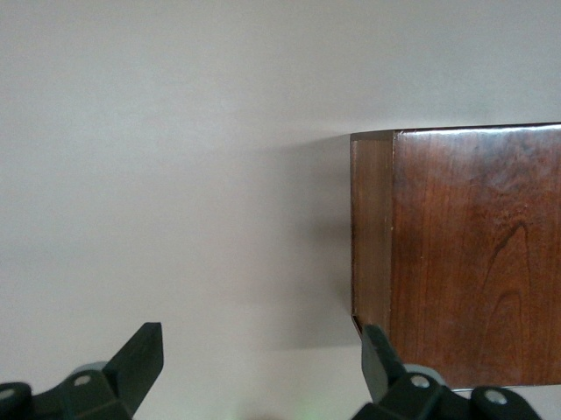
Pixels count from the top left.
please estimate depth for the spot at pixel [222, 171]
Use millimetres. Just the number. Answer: 587
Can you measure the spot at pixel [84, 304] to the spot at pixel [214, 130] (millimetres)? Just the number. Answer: 405
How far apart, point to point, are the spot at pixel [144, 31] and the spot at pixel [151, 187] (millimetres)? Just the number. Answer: 251
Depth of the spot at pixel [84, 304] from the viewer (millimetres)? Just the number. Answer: 628
